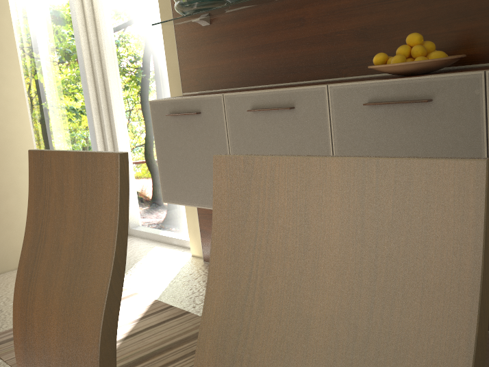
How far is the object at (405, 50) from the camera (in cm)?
220.7
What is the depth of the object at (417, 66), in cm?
220.9
